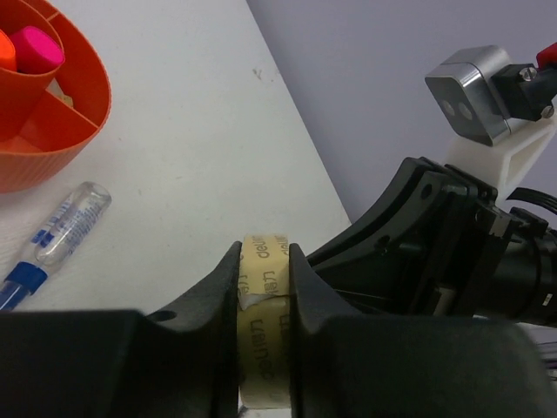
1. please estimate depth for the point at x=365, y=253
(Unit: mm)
173 mm
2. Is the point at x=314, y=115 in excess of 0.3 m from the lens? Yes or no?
yes
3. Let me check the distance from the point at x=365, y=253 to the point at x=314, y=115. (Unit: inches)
25.9 in
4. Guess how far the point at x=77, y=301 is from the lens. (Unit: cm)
29.3 cm
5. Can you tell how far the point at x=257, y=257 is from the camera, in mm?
124 mm
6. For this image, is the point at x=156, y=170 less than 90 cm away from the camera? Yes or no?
yes
